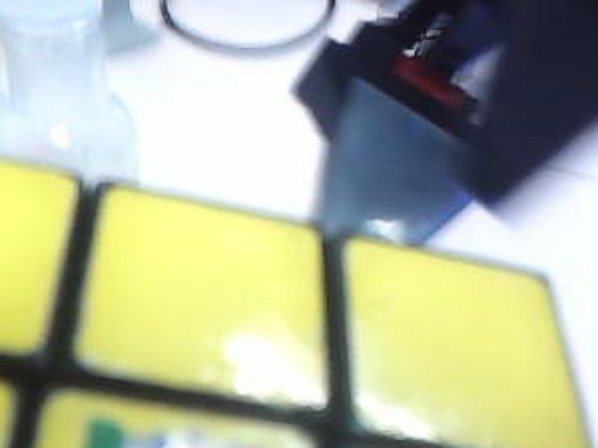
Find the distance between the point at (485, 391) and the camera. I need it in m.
0.065 meters from the camera.
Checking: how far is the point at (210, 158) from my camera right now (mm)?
608 millimeters or so.
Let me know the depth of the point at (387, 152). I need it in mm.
That's 228 millimeters.
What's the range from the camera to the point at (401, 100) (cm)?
It's roughly 23.8 centimeters from the lens.
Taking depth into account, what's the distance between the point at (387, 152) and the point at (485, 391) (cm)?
My estimate is 16.6 centimeters.
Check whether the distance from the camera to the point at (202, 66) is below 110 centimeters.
Yes
